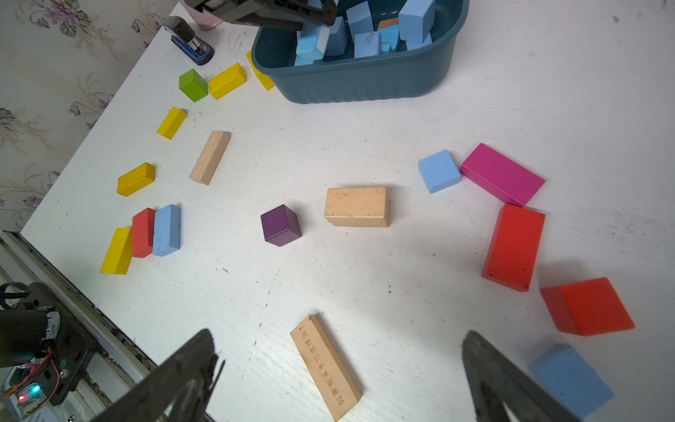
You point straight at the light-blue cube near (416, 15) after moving 0.082 meters right and 0.149 meters up.
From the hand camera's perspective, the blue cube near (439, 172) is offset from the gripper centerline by 0.016 meters up.
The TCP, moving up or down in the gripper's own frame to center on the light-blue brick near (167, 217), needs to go 0.063 meters down.
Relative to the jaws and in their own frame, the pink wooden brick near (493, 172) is 0.137 meters right, 0.021 meters up and 0.143 meters forward.
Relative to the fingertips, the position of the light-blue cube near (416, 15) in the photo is higher.
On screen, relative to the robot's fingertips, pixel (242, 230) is higher.
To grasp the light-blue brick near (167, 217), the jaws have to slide left.
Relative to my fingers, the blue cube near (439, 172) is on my right.
